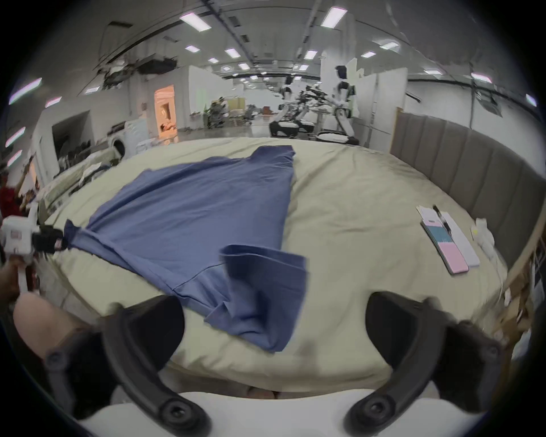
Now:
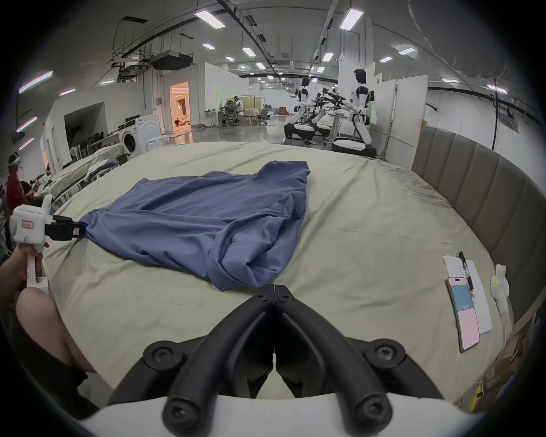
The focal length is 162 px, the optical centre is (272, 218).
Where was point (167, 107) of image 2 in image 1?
[152, 113]
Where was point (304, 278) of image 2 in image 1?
[296, 214]
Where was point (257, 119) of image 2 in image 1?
[242, 120]
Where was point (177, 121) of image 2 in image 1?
[162, 126]
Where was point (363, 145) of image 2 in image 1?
[346, 137]
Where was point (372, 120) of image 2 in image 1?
[354, 114]
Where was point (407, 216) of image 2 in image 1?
[382, 182]
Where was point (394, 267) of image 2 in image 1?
[370, 210]
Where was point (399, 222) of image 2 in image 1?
[374, 185]
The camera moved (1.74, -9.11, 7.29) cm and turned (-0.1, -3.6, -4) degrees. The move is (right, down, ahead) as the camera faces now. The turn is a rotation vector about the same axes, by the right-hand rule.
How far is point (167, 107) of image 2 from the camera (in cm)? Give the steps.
Match in image 1: (152, 113)
Lens distortion: too large to triangulate
Estimated depth ≈ 541.5 cm
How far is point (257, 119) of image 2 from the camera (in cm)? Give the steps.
Match in image 1: (242, 120)
Lens distortion: too large to triangulate
Estimated depth ≈ 622.3 cm
